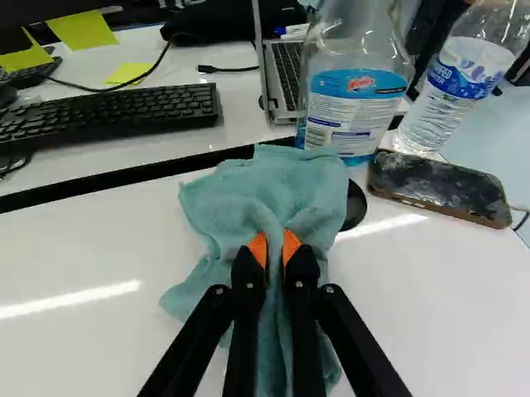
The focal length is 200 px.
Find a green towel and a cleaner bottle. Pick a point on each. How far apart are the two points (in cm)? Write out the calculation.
Green towel: pixel (273, 186), depth ≈ 17.5 cm
Cleaner bottle: pixel (357, 102), depth ≈ 19.9 cm
Offset in the image plane ≈ 12.1 cm
Depth offset = 19.9 − 17.5 = 2.4 cm
Distance = √(offset in the image plane² + depth offset²) = √(12.1² + 2.4²) = 12.3 cm
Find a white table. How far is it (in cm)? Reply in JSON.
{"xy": [82, 256], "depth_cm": 21.0}
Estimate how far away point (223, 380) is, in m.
0.16
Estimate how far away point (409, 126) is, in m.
0.26
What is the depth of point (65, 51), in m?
0.50
